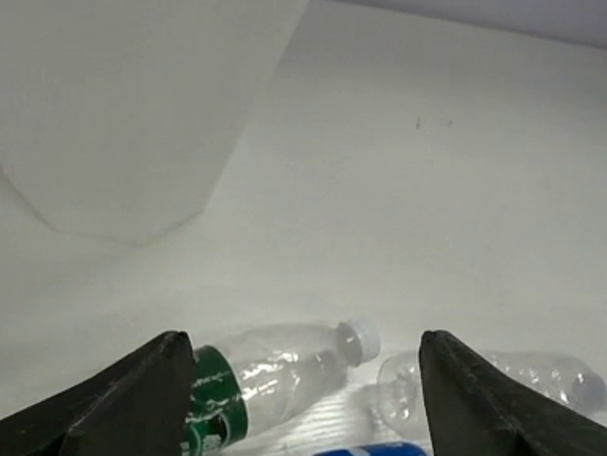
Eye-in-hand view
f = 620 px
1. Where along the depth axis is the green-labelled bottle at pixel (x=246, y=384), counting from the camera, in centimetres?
I'd estimate 36.3 cm.
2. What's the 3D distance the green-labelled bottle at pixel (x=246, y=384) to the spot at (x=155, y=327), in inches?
3.8 in
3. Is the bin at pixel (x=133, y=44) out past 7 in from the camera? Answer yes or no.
yes
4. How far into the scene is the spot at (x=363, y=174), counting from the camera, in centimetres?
Approximately 58.2 cm.
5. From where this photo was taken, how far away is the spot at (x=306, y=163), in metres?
0.566 m or so.
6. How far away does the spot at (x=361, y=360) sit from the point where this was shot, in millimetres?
Roughly 423 mm.
